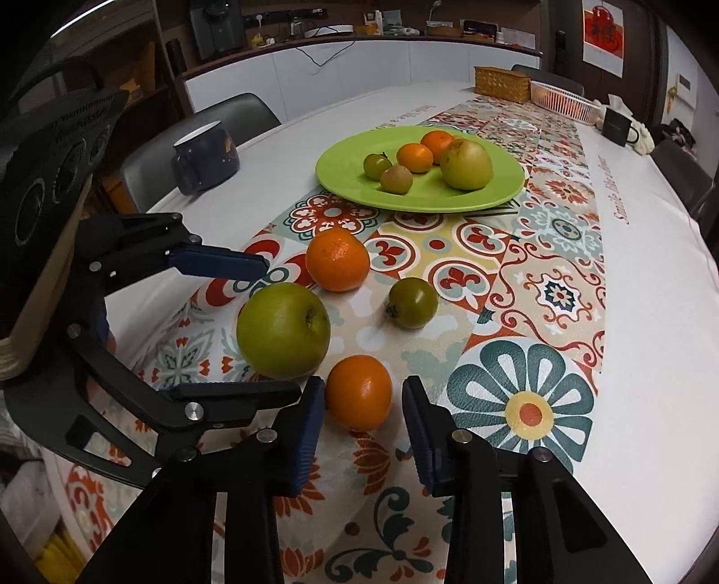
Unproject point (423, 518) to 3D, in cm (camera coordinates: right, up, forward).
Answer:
(2.7, -9.4, 9.7)

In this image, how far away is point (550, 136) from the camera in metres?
0.357

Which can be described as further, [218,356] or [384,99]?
[384,99]

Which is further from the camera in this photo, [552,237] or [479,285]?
[552,237]

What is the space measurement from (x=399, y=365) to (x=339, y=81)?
1.460 meters

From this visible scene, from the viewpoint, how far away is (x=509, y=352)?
139 millimetres

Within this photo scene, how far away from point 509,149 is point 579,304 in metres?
0.275

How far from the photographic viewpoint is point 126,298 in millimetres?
213

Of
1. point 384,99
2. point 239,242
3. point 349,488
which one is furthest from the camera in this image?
point 384,99

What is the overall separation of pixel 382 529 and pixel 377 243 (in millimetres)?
185

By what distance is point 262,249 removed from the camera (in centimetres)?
21.8

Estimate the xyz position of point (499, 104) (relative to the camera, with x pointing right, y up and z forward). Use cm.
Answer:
(35.2, 53.3, 50.9)

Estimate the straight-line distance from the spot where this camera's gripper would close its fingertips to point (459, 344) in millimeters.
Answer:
58

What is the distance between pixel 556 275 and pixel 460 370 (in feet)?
0.367

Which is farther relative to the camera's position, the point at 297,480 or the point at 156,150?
the point at 156,150

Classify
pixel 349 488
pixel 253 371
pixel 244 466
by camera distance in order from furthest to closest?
pixel 253 371, pixel 349 488, pixel 244 466

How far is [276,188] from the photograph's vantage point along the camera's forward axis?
0.928 ft

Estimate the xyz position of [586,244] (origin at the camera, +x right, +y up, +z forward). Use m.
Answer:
(0.200, 0.059, 0.185)

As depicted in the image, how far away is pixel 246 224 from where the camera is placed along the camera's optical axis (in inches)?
9.70

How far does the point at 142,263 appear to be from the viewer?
0.103m

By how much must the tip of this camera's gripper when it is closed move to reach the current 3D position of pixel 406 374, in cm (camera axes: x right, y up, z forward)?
(2.2, 0.2, 1.2)

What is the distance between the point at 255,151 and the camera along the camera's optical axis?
39.2cm

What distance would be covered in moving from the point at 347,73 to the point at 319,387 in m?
1.530

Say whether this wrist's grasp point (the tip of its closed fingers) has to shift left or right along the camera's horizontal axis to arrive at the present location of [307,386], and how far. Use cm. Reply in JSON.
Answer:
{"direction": "left", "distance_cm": 2.4}

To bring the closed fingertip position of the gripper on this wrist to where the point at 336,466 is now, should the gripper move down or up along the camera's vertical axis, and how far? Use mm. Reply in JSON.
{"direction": "down", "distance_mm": 38}

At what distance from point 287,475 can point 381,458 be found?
66 mm

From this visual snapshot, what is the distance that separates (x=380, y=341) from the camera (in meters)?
0.155
